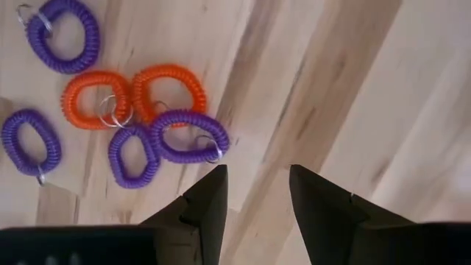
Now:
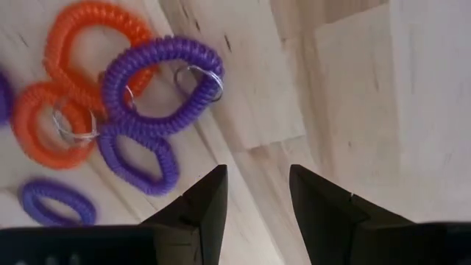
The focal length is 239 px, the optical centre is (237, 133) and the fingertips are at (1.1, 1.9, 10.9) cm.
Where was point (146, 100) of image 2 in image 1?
[171, 132]
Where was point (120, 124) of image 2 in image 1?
[145, 134]
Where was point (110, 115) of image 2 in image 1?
[144, 125]
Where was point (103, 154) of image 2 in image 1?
[112, 138]
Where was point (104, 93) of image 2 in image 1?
[155, 122]
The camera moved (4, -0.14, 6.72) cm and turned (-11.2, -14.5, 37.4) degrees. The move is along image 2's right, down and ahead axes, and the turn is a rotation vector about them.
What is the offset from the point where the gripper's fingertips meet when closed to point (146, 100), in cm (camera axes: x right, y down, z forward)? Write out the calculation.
Same point in image 1: (171, 132)
Lens distortion: small
Without the rotation = (171, 132) rotated by (11.2, 14.5, -37.4) degrees = (227, 109)
Parallax in x = 227 - 146 = 81 px
Pixels from centre = 227 - 237 = -10 px
Depth = (focal length · move right - pixels from centre · move ahead) / parallax = (239 · 4 - (-10) · 6.72) / 81 = (956 - (-67.2)) / 81 = 1023.2 / 81 = 12.6 cm
Right of the camera = (x - centre x) · depth / focal length = (146 - 237) · 12.6 / 239 = -4.8 cm
Down from the camera = (y - centre y) · depth / focal length = (100 - 133) · 12.6 / 239 = -1.7 cm
Offset = (right, down, depth) - fingertips = (-4.8, -1.7, 12.6) - (1.1, 1.9, 10.9) = (-5.9, -3.6, 1.7) cm
Is that point where the fingertips would close? no
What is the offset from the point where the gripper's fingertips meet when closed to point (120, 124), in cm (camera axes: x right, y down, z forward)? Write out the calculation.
Same point in image 1: (145, 134)
Lens distortion: small
Without the rotation = (145, 134) rotated by (11.2, 14.5, -37.4) degrees = (210, 125)
Parallax in x = 210 - 120 = 90 px
Pixels from centre = 210 - 237 = -27 px
Depth = (focal length · move right - pixels from centre · move ahead) / parallax = (239 · 4 - (-27) · 6.72) / 90 = (956 - (-181.44)) / 90 = 1137.44 / 90 = 12.6 cm
Right of the camera = (x - centre x) · depth / focal length = (120 - 237) · 12.6 / 239 = -6.2 cm
Down from the camera = (y - centre y) · depth / focal length = (124 - 133) · 12.6 / 239 = -0.5 cm
Offset = (right, down, depth) - fingertips = (-6.2, -0.5, 12.6) - (1.1, 1.9, 10.9) = (-7.3, -2.4, 1.7) cm
Is that point where the fingertips would close? no
